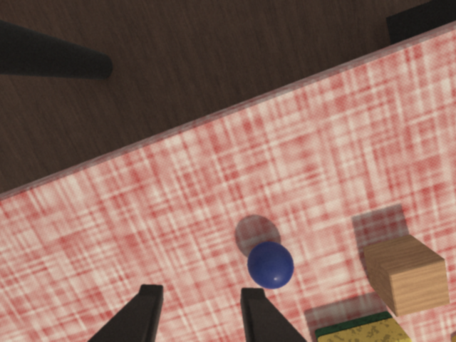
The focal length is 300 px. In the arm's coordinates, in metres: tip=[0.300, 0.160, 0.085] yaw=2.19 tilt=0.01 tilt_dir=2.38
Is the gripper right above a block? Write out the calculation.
Block: pixel (407, 275)
Where the gripper would land: (203, 197)
Gap right in the image ≈ 0.120 m
Gap up in the image ≈ -0.033 m
Image right, in the arm's axes = (cos(yaw), sin(yaw)) = (cos(2.19), sin(2.19)) = (-0.580, 0.814)
Image up, in the arm's axes = (-sin(yaw), cos(yaw)) = (-0.814, -0.580)
Move = gap right * image right + gap up * image up = 0.120 * (-0.580, 0.814) + (-0.033) * (-0.814, -0.580) = (-0.043, 0.117) m
Goal = tip + move = (0.300, 0.160) + (-0.043, 0.117) = (0.257, 0.277) m
Length of the move = sqrt((-0.043)^2 + 0.117^2) = 0.125 m
Lined up (within 0.02 m)? 0.125 >= 0.02, so no
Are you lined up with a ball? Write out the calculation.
Ball: pixel (270, 265)
Where the gripper would land: (203, 197)
Gap right in the image ≈ 0.041 m
Gap up in the image ≈ -0.032 m
Image right, in the arm's axes = (cos(yaw), sin(yaw)) = (cos(2.19), sin(2.19)) = (-0.580, 0.814)
Image up, in the arm's axes = (-sin(yaw), cos(yaw)) = (-0.814, -0.580)
Move = gap right * image right + gap up * image up = 0.041 * (-0.580, 0.814) + (-0.032) * (-0.814, -0.580) = (0.002, 0.052) m
Goal = tip + move = (0.300, 0.160) + (0.002, 0.052) = (0.302, 0.212) m
Length of the move = sqrt(0.002^2 + 0.052^2) = 0.052 m
Lined up (within 0.02 m)? 0.052 >= 0.02, so no
